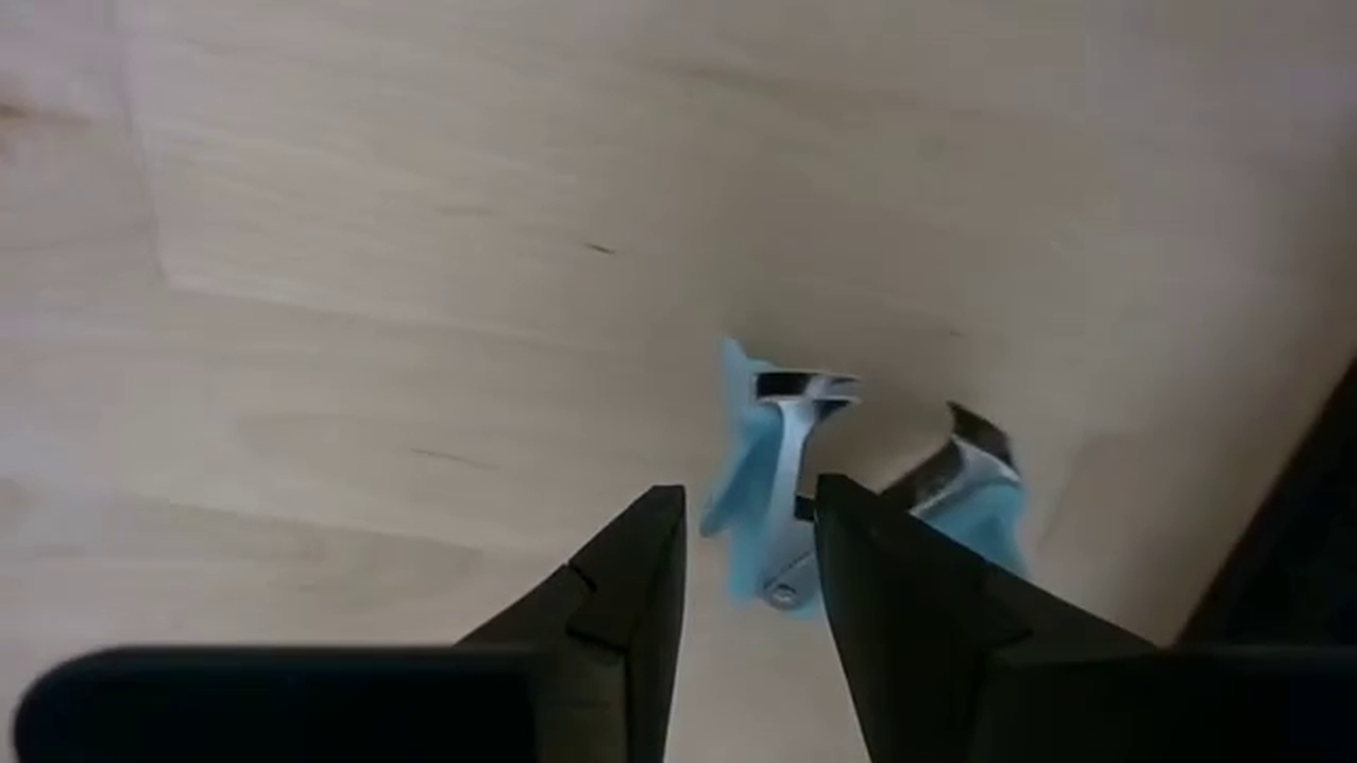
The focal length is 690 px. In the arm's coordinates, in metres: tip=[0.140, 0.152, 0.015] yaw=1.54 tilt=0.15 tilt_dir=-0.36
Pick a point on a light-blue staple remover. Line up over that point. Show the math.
Light-blue staple remover: at (768, 477)
Spot straight below the gripper: (746, 492)
Error right in the picture ≈ 0.003 m
Error up in the picture ≈ 0.004 m
Picture right, in the arm's axes = (cos(yaw), sin(yaw)) = (cos(1.54), sin(1.54)) = (0.031, 1.000)
Picture up, in the arm's axes = (-sin(yaw), cos(yaw)) = (-1.000, 0.031)
Move = error right * picture right + error up * picture up = 0.003 * (0.031, 1.000) + 0.004 * (-1.000, 0.031) = (-0.004, 0.003) m
Target = tip + move = (0.140, 0.152) + (-0.004, 0.003) = (0.136, 0.155) m
Length of the move = sqrt((-0.004)^2 + 0.003^2) = 0.005 m
Lined up already (within 0.02 m)? 0.005 < 0.02, so yes
